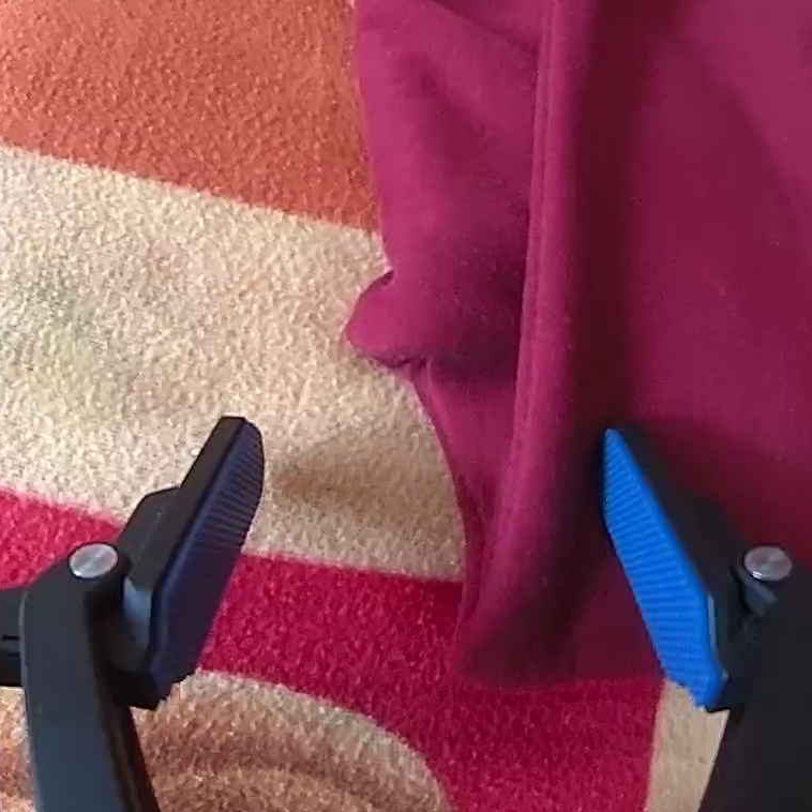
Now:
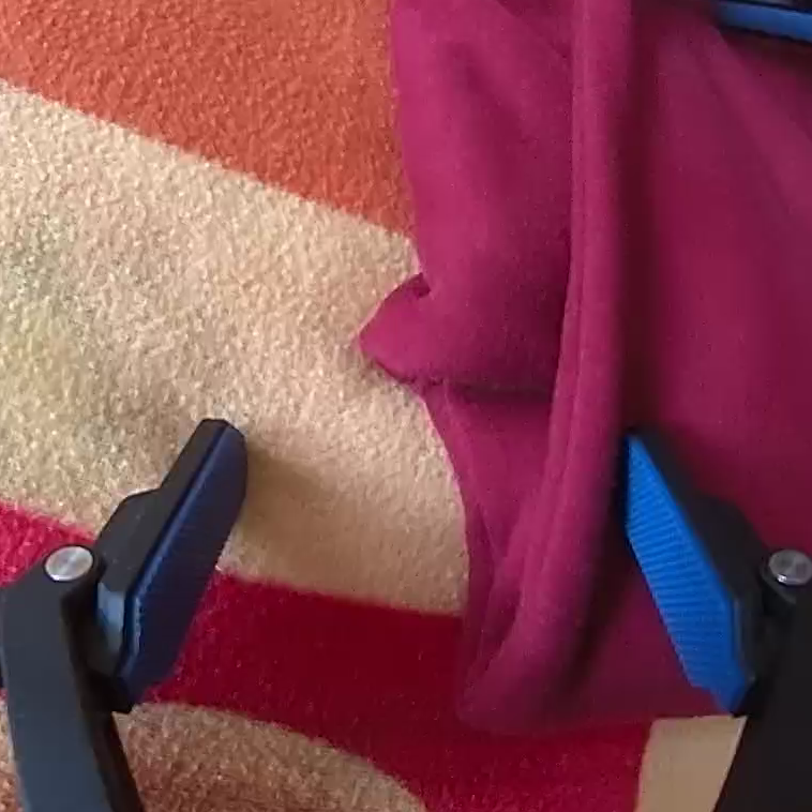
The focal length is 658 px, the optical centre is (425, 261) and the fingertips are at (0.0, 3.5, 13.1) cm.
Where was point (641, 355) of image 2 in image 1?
[606, 319]
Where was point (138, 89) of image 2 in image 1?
[133, 139]
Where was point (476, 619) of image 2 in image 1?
[472, 583]
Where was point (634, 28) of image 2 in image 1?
[600, 7]
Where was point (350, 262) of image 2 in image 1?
[334, 264]
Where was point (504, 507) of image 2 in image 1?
[484, 474]
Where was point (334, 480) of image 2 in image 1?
[338, 457]
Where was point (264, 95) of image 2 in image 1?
[243, 127]
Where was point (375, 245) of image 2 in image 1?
[356, 247]
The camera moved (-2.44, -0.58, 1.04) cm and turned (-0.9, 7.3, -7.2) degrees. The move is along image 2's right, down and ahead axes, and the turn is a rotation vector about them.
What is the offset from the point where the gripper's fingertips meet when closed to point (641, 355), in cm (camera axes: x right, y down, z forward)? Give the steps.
Same point in image 1: (606, 319)
Lens distortion: small
Without the rotation = (606, 319) rotated by (0.9, -7.3, 7.2) degrees = (511, 324)
Disparity in x = 511 - 641 = -130 px
Pixels from centre = 511 - 425 = 86 px
Depth = (focal length * move right - pixels from centre * move ahead) / disparity = (658 * (-2.44) - 86 * 1.04) / (-130) = (-1605.52 - 89.44) / (-130) = -1694.96 / (-130) = 13.0 cm
Right of the camera ≈ 4.5 cm
Down from the camera ≈ 2.0 cm
From the fingertips = (right, down, depth) - fingertips = (4.5, 2.0, 13.0) - (0.0, 3.5, 13.1) = (4.5, -1.5, -0.1) cm
Would closing now pinch that exact spot? maybe
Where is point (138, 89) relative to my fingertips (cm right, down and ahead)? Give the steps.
Same point in image 1: (133, 139)
Lens distortion: noticeable, but triangulation still works here
Without the rotation = (133, 139) rotated by (0.9, -7.3, 7.2) degrees = (45, 76)
Disparity in x = 45 - 138 = -93 px
Pixels from centre = 45 - 425 = -380 px
Depth = (focal length * move right - pixels from centre * move ahead) / disparity = (658 * (-2.44) - (-380) * 1.04) / (-93) = (-1605.52 - (-395.2)) / (-93) = -1210.32 / (-93) = 13.0 cm
Right of the camera ≈ -6.3 cm
Down from the camera ≈ -3.8 cm
From the fingertips = (right, down, depth) - fingertips = (-6.3, -3.8, 13.0) - (0.0, 3.5, 13.1) = (-6.3, -7.3, -0.1) cm
Would closing now pinch that exact spot? no
